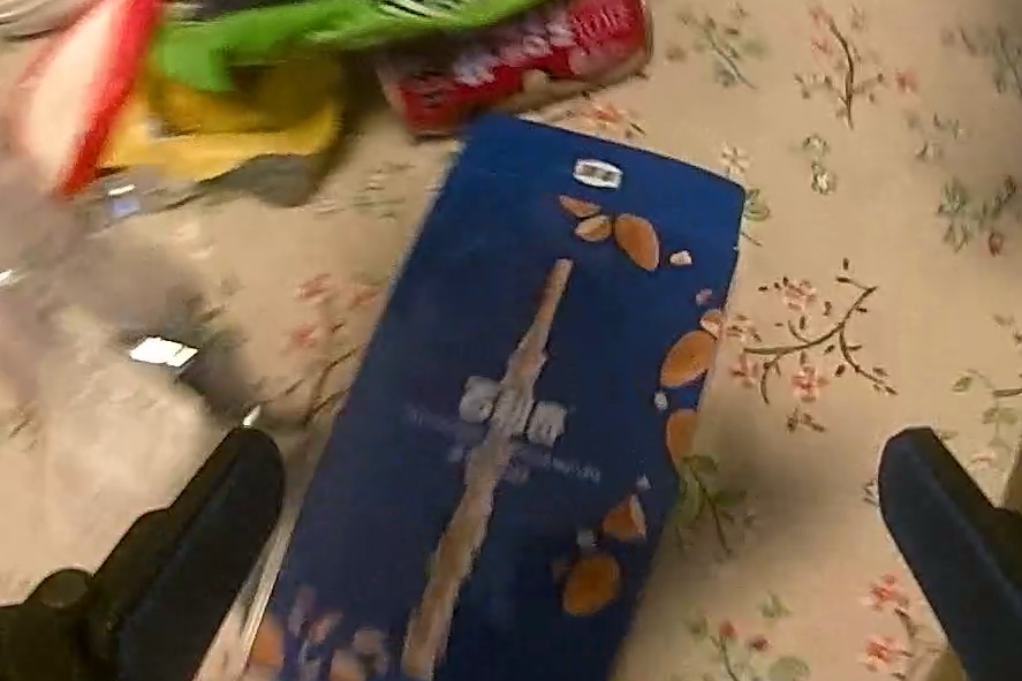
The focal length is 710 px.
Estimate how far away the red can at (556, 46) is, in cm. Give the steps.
True span ≈ 8.5 cm
Endpoints: (393, 106), (649, 13)
Span in pixels = sqrt((649 - 393)^2 + (106 - 13)^2) = 272 px
Depth = focal length * true span / span in pixels = 710 * 8.5 / 272 = 22.2 cm
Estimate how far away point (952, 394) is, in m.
0.19
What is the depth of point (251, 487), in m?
0.09
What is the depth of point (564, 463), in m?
0.17
